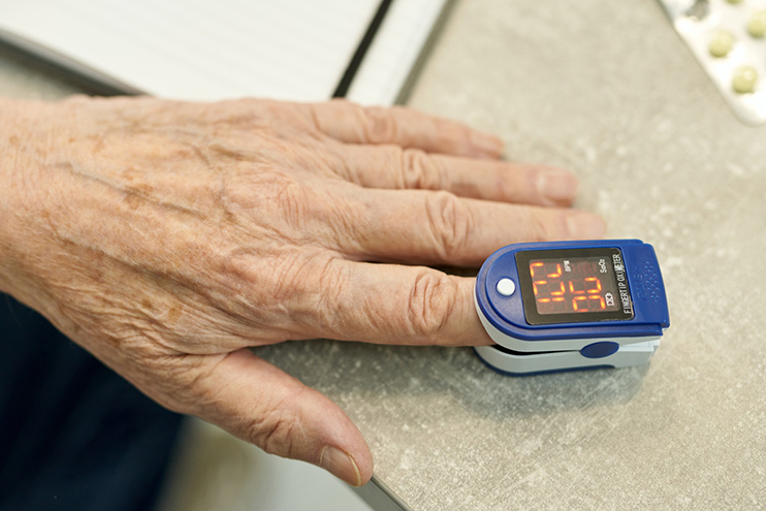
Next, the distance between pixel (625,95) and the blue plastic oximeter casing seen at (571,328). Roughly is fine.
~11 cm
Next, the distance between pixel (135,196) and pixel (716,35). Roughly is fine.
~21 cm
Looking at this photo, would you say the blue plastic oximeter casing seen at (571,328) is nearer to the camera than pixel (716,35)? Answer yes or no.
Yes.
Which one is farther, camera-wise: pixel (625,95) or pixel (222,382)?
Pixel (625,95) is further away.
